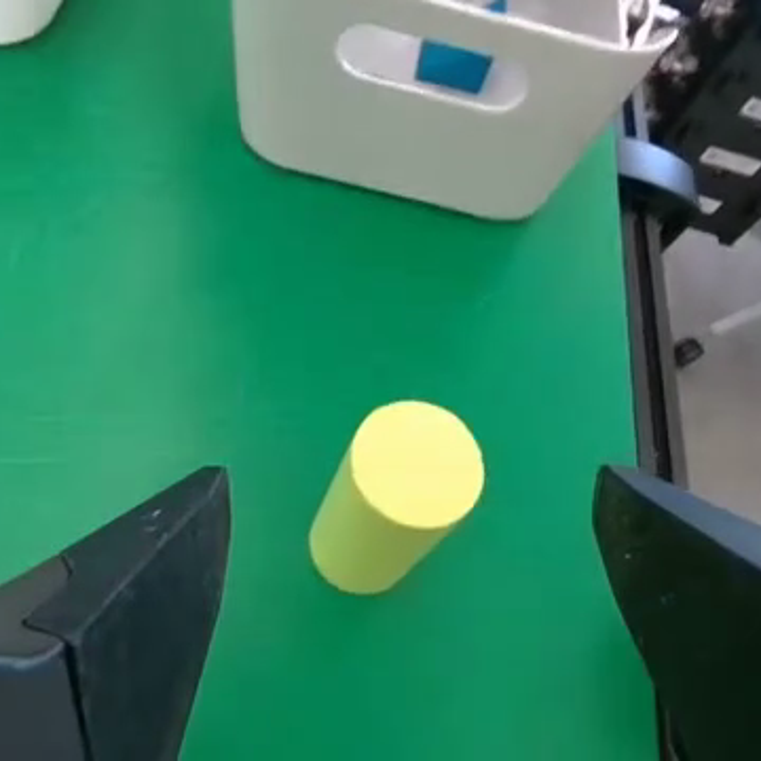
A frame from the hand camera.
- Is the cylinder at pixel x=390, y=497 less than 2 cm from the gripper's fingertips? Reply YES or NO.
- NO
